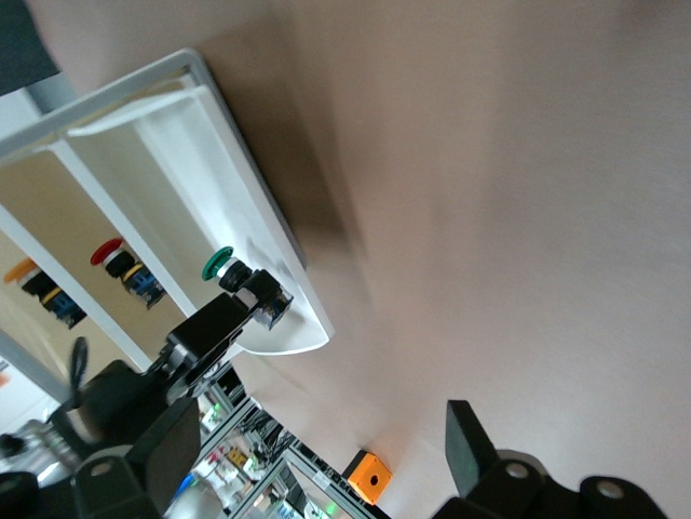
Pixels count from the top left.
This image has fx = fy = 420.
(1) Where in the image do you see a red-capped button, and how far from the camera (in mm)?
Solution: (109, 255), 428 mm
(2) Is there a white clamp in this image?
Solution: no
